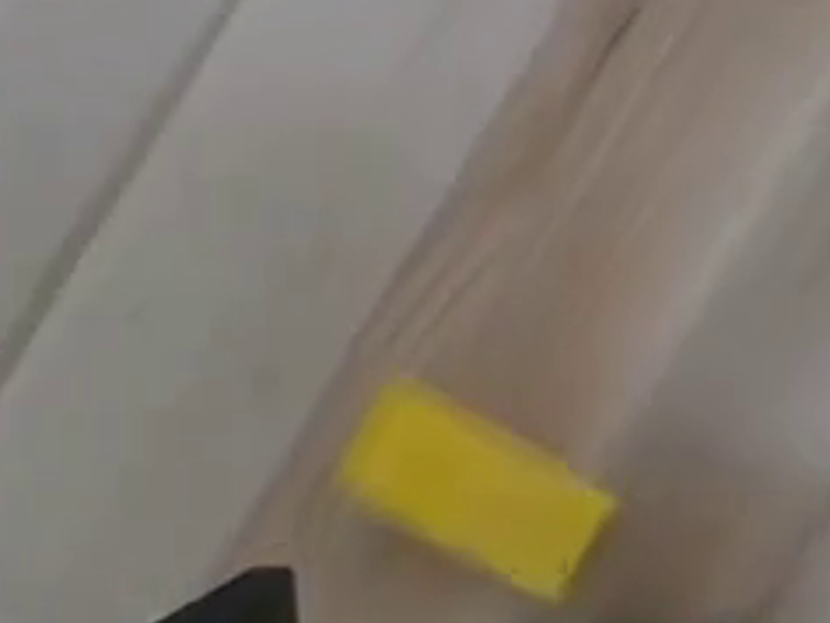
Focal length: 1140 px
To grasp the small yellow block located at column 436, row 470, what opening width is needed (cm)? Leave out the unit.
1.8
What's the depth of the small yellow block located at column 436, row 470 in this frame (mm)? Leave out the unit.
162
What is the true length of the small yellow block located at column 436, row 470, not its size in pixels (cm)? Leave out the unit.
3.6
